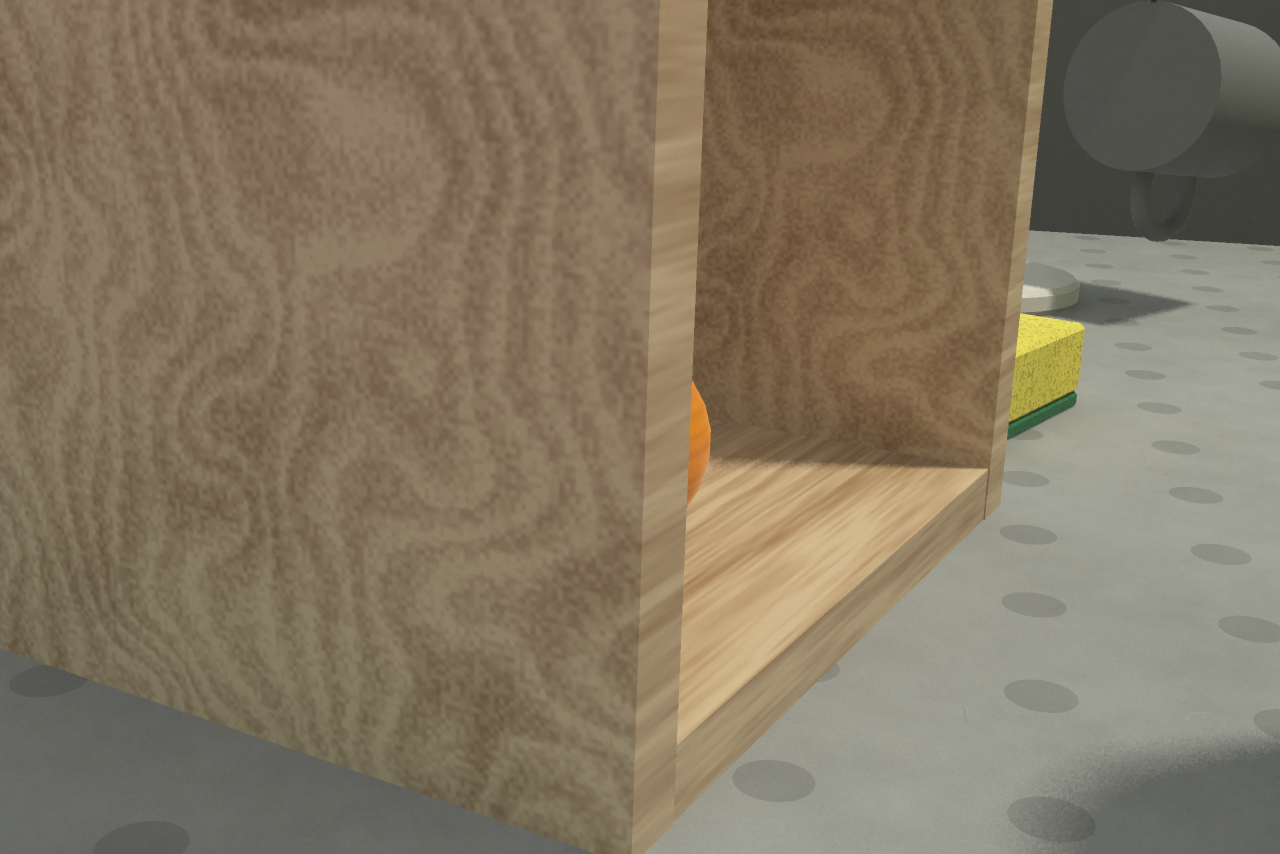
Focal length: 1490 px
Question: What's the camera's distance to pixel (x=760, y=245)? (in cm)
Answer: 51.3 cm

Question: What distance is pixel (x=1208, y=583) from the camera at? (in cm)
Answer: 44.9 cm

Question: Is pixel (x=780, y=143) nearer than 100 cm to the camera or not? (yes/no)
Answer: yes

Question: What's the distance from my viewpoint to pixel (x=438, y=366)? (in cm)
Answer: 29.0 cm

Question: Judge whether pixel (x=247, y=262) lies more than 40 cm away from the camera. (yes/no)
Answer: no

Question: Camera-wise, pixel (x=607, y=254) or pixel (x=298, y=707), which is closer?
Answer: pixel (x=607, y=254)

